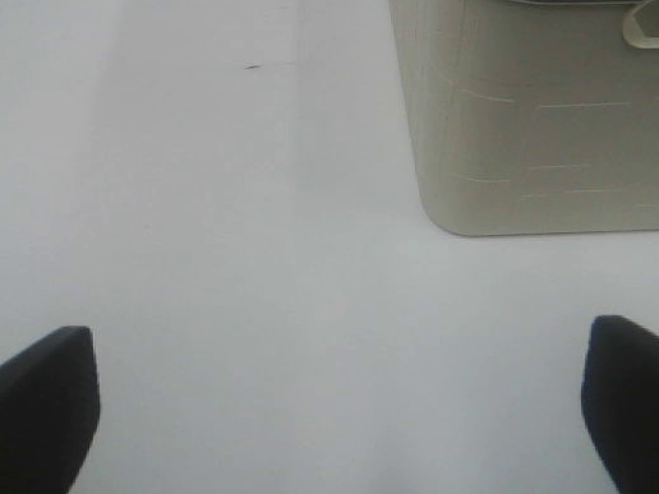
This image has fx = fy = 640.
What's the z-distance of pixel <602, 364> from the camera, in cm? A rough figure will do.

Maybe 12 centimeters.

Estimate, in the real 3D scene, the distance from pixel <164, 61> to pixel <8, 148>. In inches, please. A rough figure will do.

They're about 6 inches apart.

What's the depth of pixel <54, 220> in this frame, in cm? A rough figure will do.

Estimated at 45 centimeters.

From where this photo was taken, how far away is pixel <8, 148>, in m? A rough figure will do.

The camera is 0.49 meters from pixel <8, 148>.

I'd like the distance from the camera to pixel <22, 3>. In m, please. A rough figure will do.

0.60 meters or so.

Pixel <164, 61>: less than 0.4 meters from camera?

No

